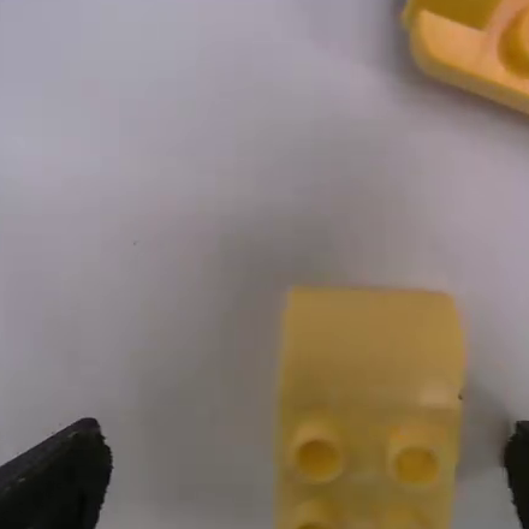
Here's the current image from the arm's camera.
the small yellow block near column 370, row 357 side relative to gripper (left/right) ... right
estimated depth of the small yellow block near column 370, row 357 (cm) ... 7.8
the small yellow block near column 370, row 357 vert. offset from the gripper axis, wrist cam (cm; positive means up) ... +2.6
